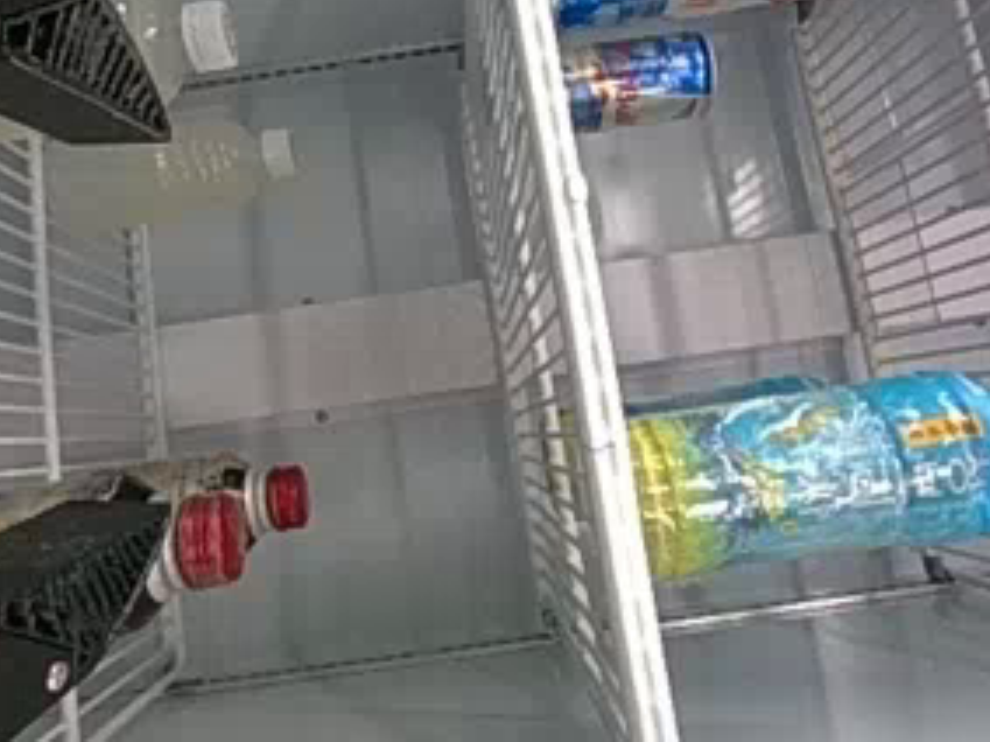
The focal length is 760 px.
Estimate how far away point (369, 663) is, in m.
0.546
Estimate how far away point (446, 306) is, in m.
0.606
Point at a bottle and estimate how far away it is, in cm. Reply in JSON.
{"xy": [900, 460], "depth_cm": 28.4}
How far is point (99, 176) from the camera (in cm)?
46.3
